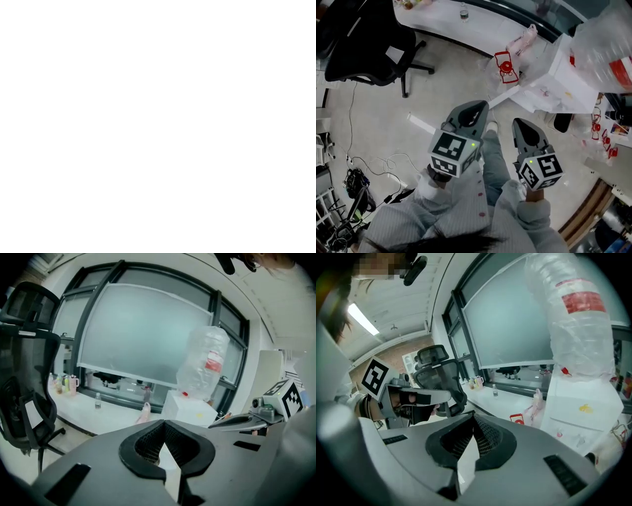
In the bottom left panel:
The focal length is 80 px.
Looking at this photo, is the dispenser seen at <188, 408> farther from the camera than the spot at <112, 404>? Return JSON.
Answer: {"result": false}
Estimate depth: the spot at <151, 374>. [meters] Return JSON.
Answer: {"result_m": 0.965}
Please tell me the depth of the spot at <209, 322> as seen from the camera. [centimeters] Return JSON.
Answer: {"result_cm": 86.2}
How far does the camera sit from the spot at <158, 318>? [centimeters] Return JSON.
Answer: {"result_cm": 81.3}
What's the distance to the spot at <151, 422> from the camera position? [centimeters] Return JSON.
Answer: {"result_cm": 10.1}
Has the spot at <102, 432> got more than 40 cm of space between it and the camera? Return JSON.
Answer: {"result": true}
